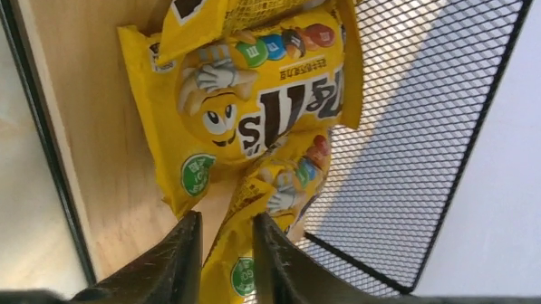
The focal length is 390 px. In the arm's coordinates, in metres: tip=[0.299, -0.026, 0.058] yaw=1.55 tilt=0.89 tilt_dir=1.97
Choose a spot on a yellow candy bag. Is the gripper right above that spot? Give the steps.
Yellow candy bag: pixel (281, 185)
Spot straight below the gripper: (227, 218)
Gap right in the picture ≈ 0.029 m
Gap up in the picture ≈ 0.004 m
Picture right, in the arm's axes = (cos(yaw), sin(yaw)) = (cos(1.55), sin(1.55)) = (0.021, 1.000)
Picture up, in the arm's axes = (-sin(yaw), cos(yaw)) = (-1.000, 0.021)
Move = gap right × picture right + gap up × picture up = 0.029 × (0.021, 1.000) + 0.004 × (-1.000, 0.021) = (-0.003, 0.029) m
Target = tip + move = (0.299, -0.026) + (-0.003, 0.029) = (0.296, 0.003) m
Length of the move = √((-0.003)² + 0.029²) = 0.029 m
Lined up (within 0.02 m)? 0.029 ≥ 0.02, so no
